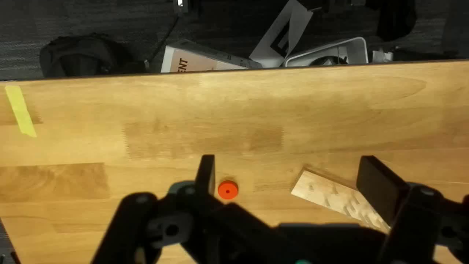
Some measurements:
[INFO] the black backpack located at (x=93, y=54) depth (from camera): 1.103 metres.
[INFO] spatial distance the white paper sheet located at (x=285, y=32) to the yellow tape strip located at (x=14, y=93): 1.039 metres.
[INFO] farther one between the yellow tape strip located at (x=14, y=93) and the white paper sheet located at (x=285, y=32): The white paper sheet.
